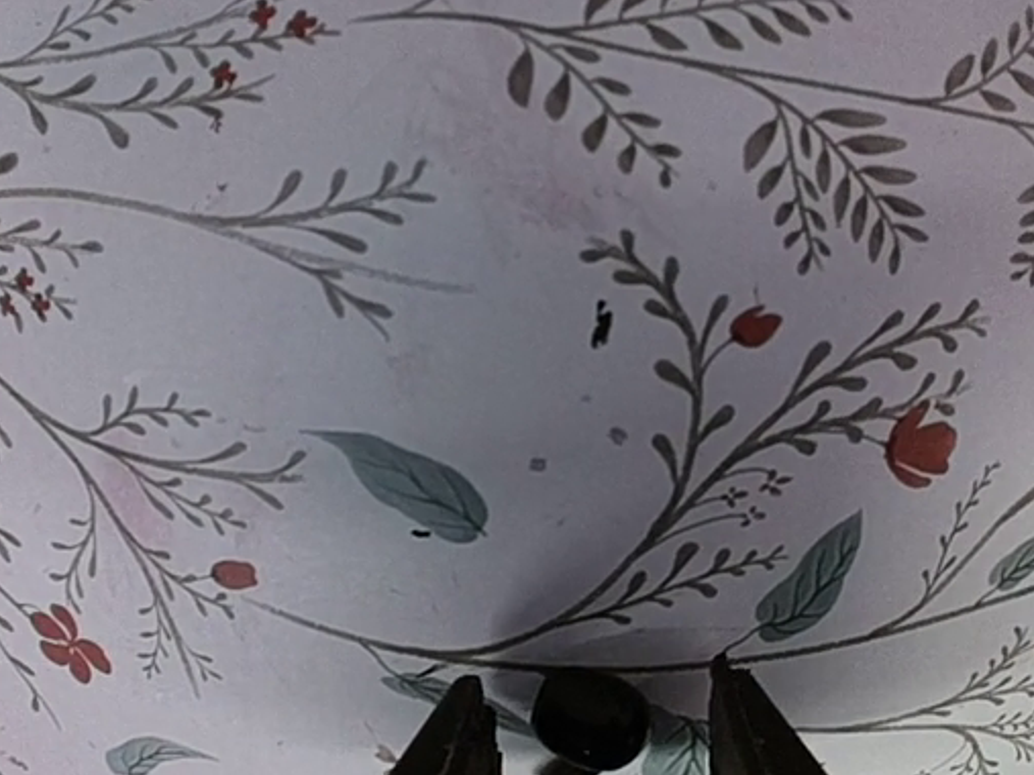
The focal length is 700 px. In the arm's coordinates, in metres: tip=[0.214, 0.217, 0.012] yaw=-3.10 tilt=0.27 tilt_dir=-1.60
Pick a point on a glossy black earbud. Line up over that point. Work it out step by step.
Glossy black earbud: at (590, 718)
Spot straight below the gripper: (600, 694)
Offset right in the picture ≈ -0.001 m
Offset up in the picture ≈ -0.004 m
Picture right, in the arm's axes = (cos(yaw), sin(yaw)) = (cos(-3.10), sin(-3.10)) = (-0.999, -0.042)
Picture up, in the arm's axes = (-sin(yaw), cos(yaw)) = (0.042, -0.999)
Move = offset right × picture right + offset up × picture up = -0.001 × (-0.999, -0.042) + (-0.004) × (0.042, -0.999) = (0.001, 0.004) m
New position = tip + move = (0.214, 0.217) + (0.001, 0.004) = (0.215, 0.221) m
Distance to move = √(0.001² + 0.004²) = 0.004 m
Already lined up (within 0.02 m)? 0.004 < 0.02, so yes
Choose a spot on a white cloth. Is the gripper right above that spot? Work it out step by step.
White cloth: at (549, 168)
Spot straight below the gripper: (600, 694)
Offset right in the picture ≈ -0.005 m
Offset up in the picture ≈ 0.075 m
Picture right, in the arm's axes = (cos(yaw), sin(yaw)) = (cos(-3.10), sin(-3.10)) = (-0.999, -0.042)
Picture up, in the arm's axes = (-sin(yaw), cos(yaw)) = (0.042, -0.999)
Move = offset right × picture right + offset up × picture up = -0.005 × (-0.999, -0.042) + 0.075 × (0.042, -0.999) = (0.008, -0.075) m
New position = tip + move = (0.214, 0.217) + (0.008, -0.075) = (0.222, 0.142) m
Distance to move = √(0.008² + (-0.075)²) = 0.075 m
Lined up (within 0.02 m)? 0.075 ≥ 0.02, so no
